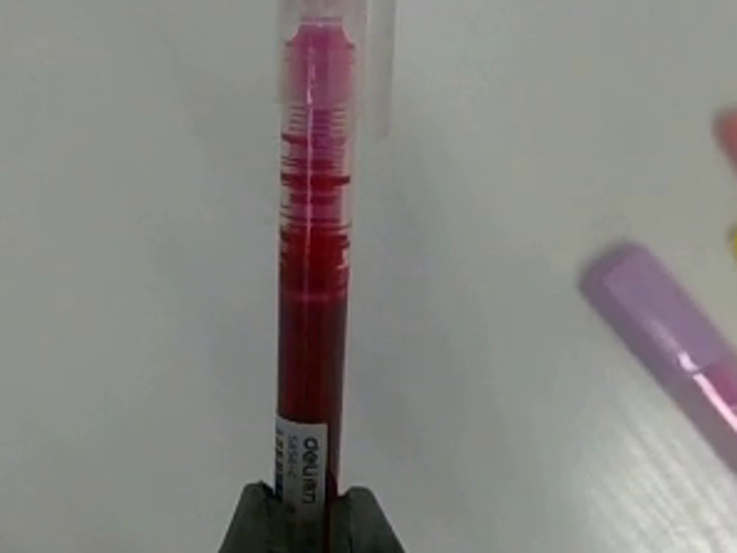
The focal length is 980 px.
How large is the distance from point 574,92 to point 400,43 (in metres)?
0.062

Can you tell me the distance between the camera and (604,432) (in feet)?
1.034

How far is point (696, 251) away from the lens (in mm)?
318

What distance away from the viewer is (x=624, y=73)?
330 millimetres

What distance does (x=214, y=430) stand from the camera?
0.342 metres

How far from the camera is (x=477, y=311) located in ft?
1.079

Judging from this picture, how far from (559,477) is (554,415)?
0.020 metres

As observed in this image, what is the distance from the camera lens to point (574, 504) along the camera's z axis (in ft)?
1.029

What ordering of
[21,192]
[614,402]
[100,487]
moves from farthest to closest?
[21,192] → [100,487] → [614,402]

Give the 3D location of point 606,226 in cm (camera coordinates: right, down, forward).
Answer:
(7.7, -1.6, 32.4)

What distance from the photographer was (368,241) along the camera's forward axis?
1.115 ft

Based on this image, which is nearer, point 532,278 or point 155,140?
point 532,278

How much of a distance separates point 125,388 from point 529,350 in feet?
0.476

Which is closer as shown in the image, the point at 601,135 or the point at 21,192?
the point at 601,135

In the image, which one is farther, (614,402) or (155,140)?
(155,140)

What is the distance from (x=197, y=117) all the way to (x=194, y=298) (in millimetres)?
66

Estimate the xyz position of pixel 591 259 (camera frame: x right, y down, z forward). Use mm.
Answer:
(73, -5, 324)

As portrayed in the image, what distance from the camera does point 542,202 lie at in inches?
12.98

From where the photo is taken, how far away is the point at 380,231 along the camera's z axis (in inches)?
13.36

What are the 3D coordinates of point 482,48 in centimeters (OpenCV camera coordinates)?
(3.8, -7.7, 34.1)

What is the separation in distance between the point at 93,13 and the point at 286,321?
279 mm

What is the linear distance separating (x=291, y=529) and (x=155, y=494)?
0.231 meters

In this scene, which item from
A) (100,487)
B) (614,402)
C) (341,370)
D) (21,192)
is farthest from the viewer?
(21,192)
